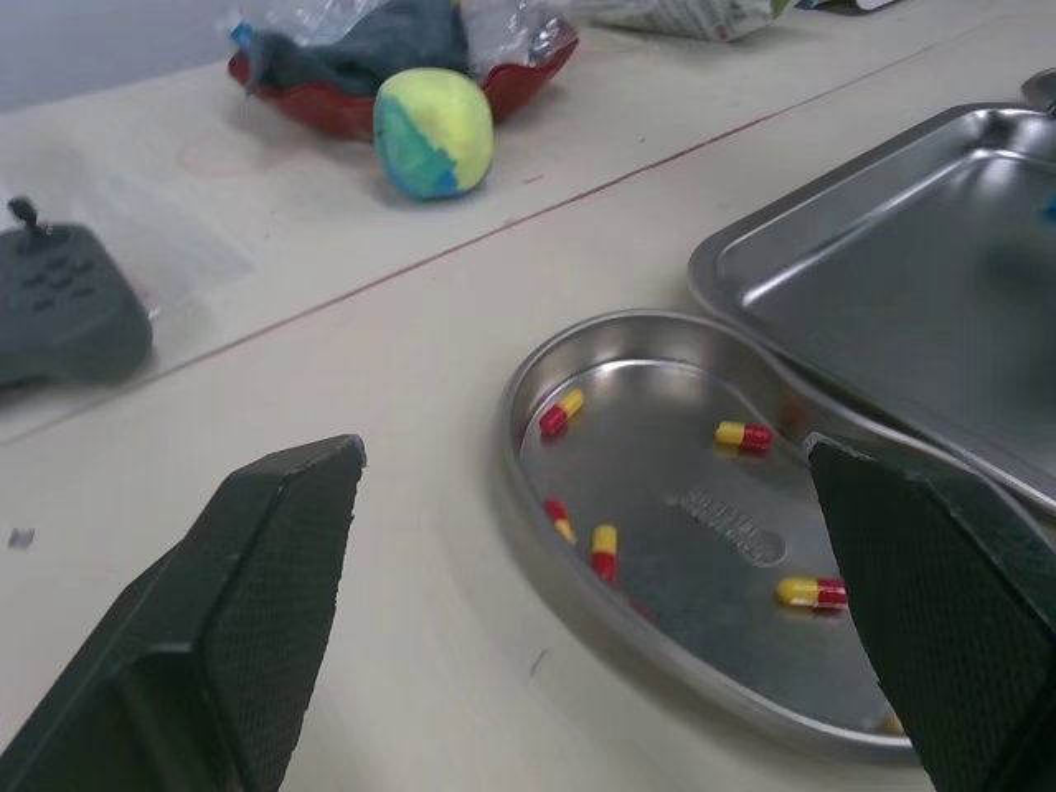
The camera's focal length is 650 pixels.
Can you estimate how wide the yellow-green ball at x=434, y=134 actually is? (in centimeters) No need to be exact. About 6 centimeters across.
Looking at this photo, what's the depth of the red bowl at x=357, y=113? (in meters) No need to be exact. Around 0.39 meters.
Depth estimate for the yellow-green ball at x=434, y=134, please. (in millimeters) Maybe 336 millimeters.
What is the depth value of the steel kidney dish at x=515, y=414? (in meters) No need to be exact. Around 0.22 meters.
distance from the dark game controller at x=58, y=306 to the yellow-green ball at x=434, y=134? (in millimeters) 189 millimeters
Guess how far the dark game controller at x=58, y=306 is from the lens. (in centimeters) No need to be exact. Its depth is about 24 centimeters.
